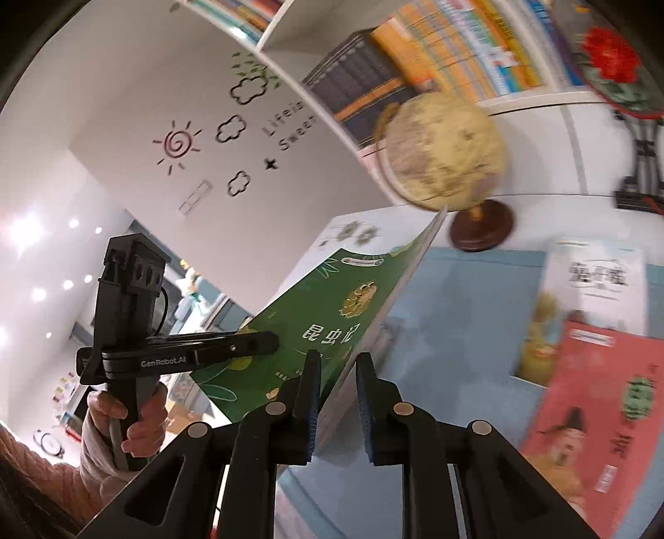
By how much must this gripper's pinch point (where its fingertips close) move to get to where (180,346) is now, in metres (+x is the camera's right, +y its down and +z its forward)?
(-0.103, 0.000, 0.017)

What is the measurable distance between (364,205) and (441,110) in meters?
1.885

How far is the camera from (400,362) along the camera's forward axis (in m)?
0.355

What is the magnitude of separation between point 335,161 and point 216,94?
108.5 centimetres

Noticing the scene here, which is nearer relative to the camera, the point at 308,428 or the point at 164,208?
the point at 308,428

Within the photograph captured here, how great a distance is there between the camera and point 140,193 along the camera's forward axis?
113.5cm

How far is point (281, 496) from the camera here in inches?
12.31

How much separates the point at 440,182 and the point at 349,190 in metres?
1.789

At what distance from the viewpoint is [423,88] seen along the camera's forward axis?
0.366 meters

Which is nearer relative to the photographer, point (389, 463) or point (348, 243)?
point (389, 463)

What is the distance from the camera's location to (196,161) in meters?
1.295

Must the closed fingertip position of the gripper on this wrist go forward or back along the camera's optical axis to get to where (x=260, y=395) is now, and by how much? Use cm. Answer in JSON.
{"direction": "forward", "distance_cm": 3.4}

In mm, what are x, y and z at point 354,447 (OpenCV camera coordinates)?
(28, 215, 308)

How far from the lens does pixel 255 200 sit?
5.135 feet

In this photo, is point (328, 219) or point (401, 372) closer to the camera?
point (401, 372)

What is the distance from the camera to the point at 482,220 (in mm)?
397

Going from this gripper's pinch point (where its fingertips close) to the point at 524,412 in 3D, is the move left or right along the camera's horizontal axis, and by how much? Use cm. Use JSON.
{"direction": "right", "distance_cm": 20.3}

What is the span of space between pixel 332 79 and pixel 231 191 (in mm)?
1243

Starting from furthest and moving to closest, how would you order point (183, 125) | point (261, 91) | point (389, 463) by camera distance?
point (261, 91) → point (183, 125) → point (389, 463)

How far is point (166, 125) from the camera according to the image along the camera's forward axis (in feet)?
3.618

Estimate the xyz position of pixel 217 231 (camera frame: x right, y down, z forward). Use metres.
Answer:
(-0.739, -0.388, 1.468)

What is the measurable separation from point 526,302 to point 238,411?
0.346m

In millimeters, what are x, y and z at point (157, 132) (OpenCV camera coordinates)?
(-1113, -1015, 1084)

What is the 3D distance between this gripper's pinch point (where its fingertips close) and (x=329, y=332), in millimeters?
68

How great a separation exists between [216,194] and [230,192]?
9.5cm

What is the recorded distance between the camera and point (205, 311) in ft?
6.177

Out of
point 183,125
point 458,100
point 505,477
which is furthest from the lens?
point 183,125
